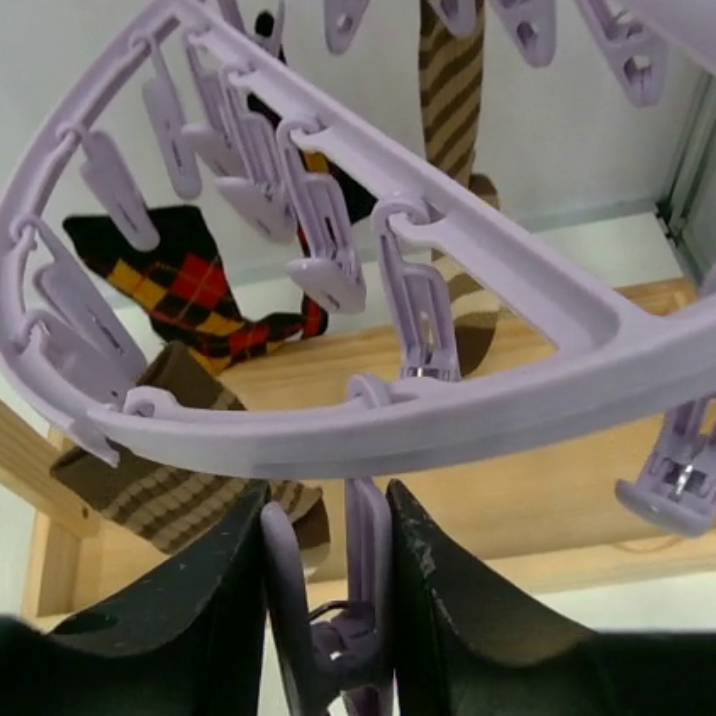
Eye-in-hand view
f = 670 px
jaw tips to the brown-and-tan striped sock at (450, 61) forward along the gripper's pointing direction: 8.9 inches
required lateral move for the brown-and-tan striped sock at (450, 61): right
